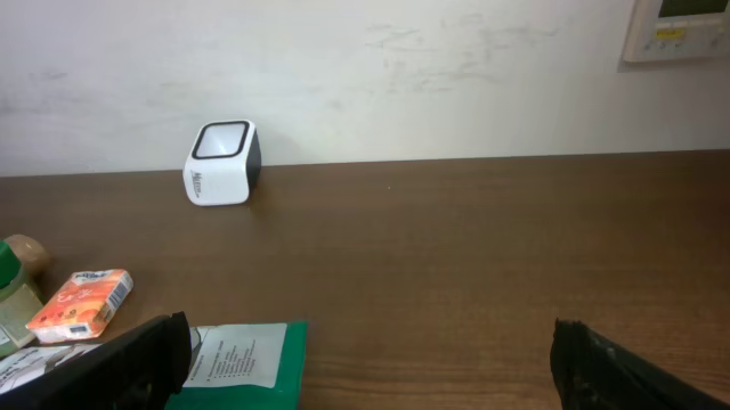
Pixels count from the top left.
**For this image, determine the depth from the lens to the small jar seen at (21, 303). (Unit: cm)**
31.2 centimeters.

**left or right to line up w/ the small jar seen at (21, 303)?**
Left.

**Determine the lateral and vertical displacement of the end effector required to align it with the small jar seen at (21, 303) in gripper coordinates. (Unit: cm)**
Left 29.1 centimeters; down 13.5 centimeters.

